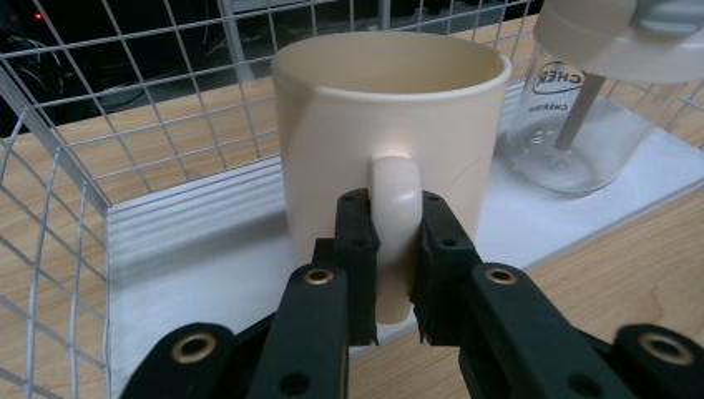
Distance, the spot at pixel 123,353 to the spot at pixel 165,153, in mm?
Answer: About 165 millimeters
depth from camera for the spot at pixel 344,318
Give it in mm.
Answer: About 61 millimeters
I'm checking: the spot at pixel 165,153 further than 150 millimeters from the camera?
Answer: Yes
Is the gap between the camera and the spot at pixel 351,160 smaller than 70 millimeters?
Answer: No
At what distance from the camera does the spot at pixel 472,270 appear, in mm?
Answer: About 73 millimeters
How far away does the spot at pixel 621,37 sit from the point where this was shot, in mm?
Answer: About 149 millimeters
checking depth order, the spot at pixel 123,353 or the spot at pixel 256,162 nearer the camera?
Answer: The spot at pixel 123,353
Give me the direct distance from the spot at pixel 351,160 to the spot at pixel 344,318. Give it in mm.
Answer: About 50 millimeters
